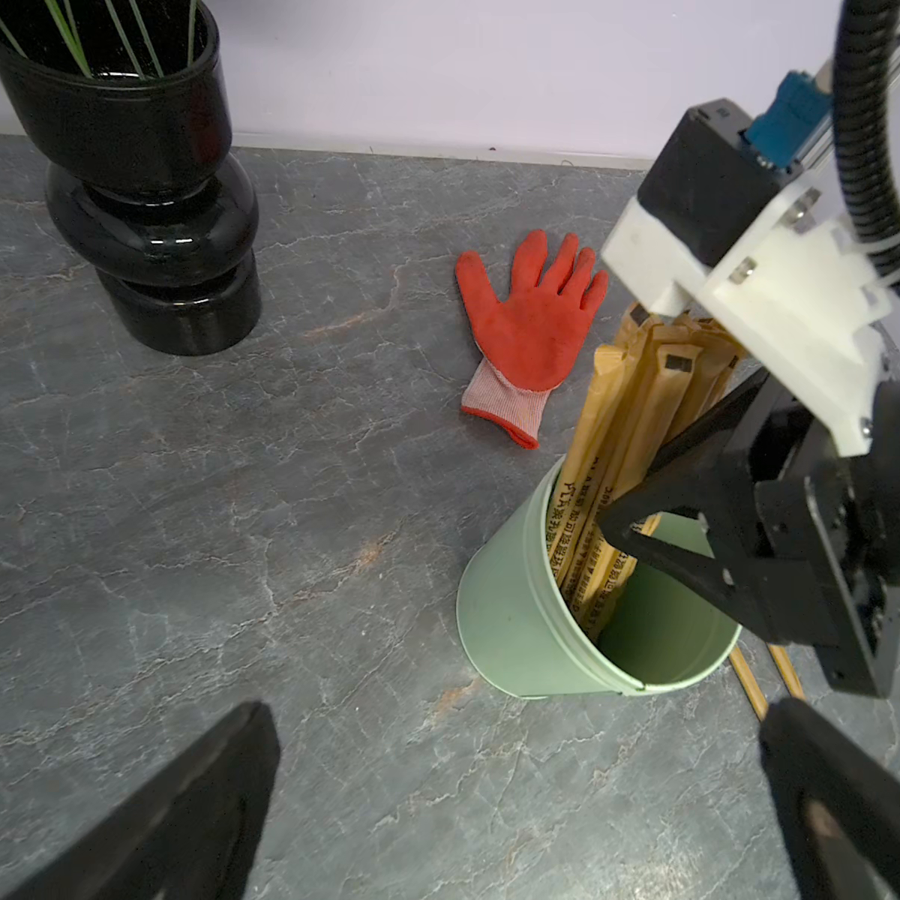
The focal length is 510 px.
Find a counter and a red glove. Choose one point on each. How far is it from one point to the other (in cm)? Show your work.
Counter: pixel (96, 545), depth ≈ 29.1 cm
Red glove: pixel (527, 328), depth ≈ 44.7 cm
Gap in the image plane ≈ 29.5 cm
Depth gap = 44.7 − 29.1 = 15.6 cm
Distance = √(gap in the image plane² + depth gap²) = √(29.5² + 15.6²) = 33.4 cm
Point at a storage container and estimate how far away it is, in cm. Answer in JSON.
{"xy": [508, 624], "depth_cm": 24.7}
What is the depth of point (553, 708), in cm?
33.2
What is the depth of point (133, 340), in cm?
34.5
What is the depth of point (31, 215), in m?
0.359
